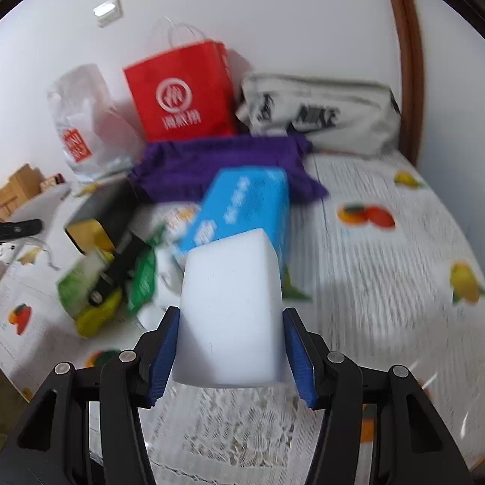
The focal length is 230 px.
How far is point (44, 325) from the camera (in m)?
0.225
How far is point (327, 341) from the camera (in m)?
0.169
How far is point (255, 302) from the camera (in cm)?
10.4
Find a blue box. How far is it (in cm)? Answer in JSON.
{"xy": [244, 199], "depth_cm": 22.7}
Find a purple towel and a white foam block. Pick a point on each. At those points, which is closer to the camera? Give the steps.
Purple towel: at (174, 171), depth: about 44.8 cm
White foam block: at (230, 335), depth: about 9.9 cm
Depths: 9.9 < 44.8
Answer: white foam block
